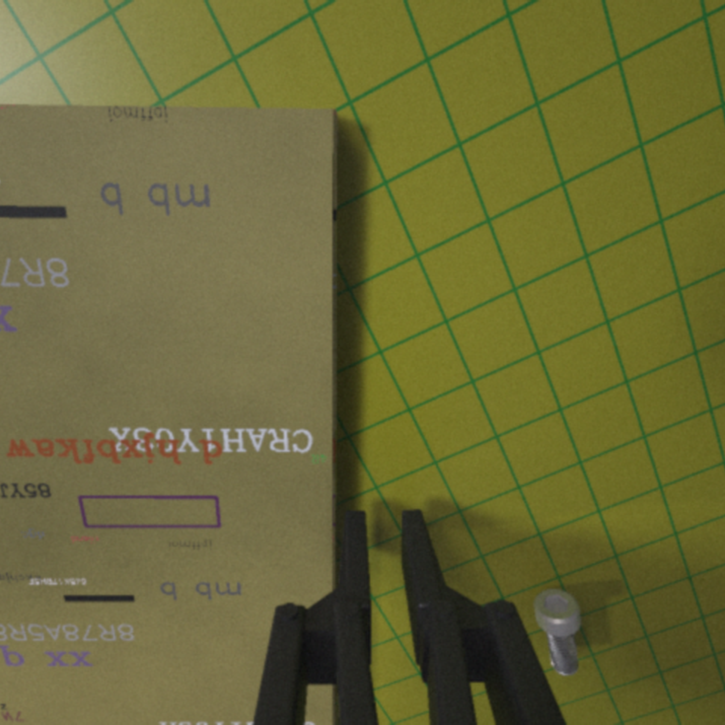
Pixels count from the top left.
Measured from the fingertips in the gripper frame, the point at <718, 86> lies 8.7 cm right, 13.6 cm up and 1.2 cm forward.
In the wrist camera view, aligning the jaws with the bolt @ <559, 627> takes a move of 6.4 cm right and 3.7 cm down.
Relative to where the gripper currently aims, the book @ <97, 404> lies 8.7 cm left and 4.9 cm up.
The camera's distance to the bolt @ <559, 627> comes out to 17.4 cm.
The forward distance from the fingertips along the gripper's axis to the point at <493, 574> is 1.2 cm.
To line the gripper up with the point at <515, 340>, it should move 4.1 cm right and 6.5 cm up.
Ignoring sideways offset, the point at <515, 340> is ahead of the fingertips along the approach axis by 1.2 cm.
